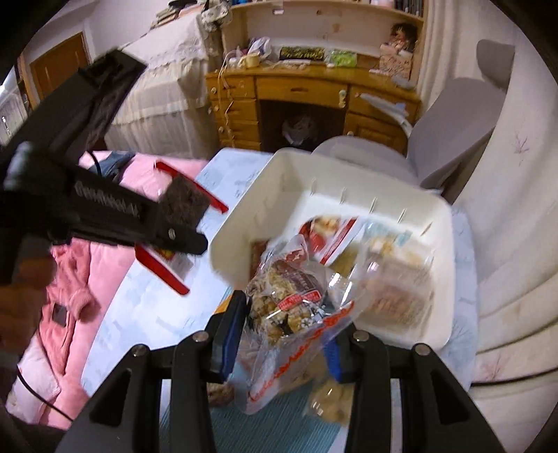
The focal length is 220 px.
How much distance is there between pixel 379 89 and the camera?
2.381ft

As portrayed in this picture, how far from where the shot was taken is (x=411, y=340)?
0.193 m

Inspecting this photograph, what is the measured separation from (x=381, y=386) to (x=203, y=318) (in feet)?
0.972

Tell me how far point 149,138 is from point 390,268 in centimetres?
187.2

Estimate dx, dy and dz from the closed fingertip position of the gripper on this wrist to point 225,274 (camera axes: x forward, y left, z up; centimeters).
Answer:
(18.1, 8.2, -1.6)

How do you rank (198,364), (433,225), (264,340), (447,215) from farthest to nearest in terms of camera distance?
(433,225), (447,215), (264,340), (198,364)

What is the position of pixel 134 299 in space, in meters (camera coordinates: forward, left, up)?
(0.311, 0.263, -0.107)

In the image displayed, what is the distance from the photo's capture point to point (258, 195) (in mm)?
342

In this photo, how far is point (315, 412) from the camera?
0.196 m

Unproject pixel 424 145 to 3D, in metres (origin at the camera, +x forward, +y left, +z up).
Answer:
(0.560, -0.496, 0.326)

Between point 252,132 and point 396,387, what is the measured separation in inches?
54.31

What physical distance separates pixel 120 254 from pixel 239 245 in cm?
47.0

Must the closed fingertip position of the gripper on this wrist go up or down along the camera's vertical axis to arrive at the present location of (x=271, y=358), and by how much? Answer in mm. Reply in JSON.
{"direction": "down", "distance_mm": 19}

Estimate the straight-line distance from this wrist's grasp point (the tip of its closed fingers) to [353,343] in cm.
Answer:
6.3

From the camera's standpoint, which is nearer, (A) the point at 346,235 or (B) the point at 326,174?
(A) the point at 346,235

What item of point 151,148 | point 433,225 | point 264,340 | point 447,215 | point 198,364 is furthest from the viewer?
point 151,148

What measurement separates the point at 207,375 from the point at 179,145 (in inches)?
66.18

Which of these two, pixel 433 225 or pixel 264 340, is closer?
pixel 264 340

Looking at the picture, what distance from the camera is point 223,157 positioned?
1.676 feet

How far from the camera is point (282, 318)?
9.4 cm

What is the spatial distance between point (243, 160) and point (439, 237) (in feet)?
1.497

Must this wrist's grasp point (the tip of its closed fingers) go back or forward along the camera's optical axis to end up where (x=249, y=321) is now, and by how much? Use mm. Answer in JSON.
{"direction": "back", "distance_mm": 23}

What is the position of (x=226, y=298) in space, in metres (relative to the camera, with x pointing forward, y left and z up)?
(0.312, 0.082, -0.089)

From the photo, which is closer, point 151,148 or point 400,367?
point 400,367

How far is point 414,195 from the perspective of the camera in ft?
0.999

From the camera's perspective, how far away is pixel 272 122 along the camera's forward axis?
1282 mm

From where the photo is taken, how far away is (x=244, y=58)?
862mm
